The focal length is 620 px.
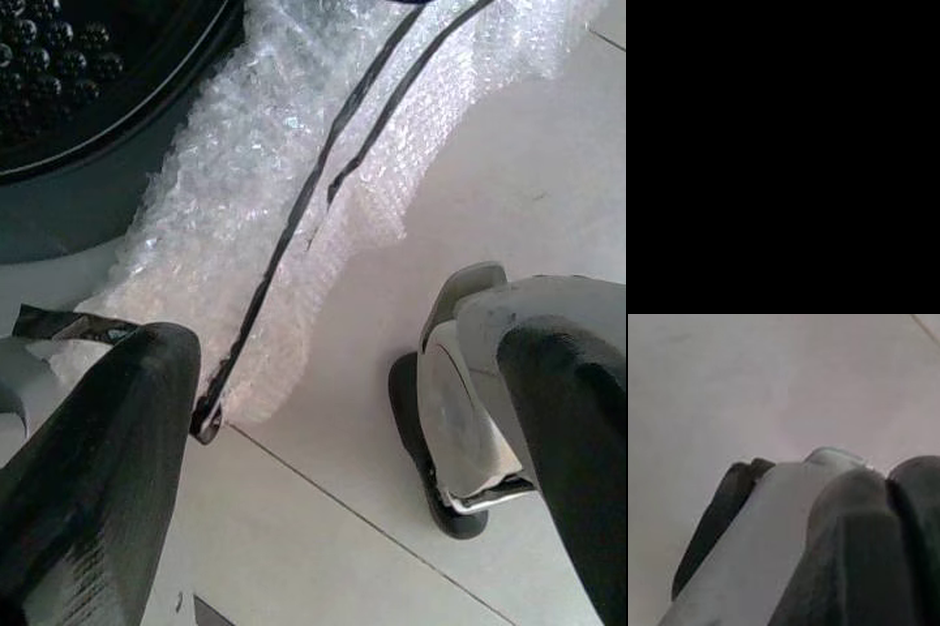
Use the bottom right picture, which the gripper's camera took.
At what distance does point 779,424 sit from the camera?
584 millimetres

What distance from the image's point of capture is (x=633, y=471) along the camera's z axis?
589 millimetres

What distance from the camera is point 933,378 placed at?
582 millimetres

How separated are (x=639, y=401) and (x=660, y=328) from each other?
7.3cm

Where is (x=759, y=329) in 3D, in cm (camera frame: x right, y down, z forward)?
(-2.3, -13.3, 59.0)

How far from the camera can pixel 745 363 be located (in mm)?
588

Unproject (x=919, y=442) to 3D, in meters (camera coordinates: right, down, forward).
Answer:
(0.128, -0.025, 0.580)

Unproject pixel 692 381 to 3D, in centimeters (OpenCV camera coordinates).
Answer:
(-8.7, -8.4, 58.9)

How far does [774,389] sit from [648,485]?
0.495 feet

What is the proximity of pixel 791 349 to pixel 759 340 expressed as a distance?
1.25 inches

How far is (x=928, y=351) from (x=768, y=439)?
0.17 metres

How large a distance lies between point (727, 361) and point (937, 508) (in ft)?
1.75

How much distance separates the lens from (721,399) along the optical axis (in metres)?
0.59

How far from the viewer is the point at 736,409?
58.6cm

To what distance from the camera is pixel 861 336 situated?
1.925 feet

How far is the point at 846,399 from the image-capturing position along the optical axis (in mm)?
584

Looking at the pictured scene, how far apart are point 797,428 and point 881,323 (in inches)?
5.03

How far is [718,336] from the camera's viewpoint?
1.937 ft
